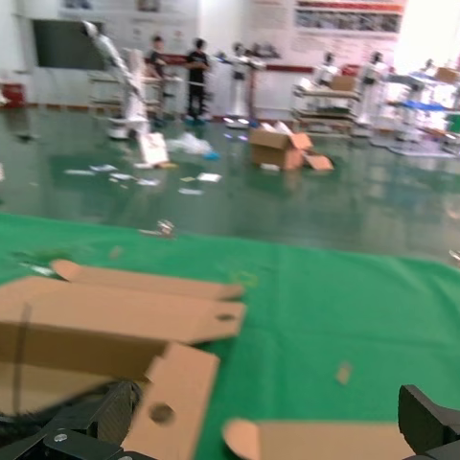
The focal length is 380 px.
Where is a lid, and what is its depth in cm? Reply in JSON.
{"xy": [73, 272], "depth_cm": 59.2}
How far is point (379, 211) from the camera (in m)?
3.274
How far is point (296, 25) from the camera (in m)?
5.712
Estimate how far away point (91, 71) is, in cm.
607.6
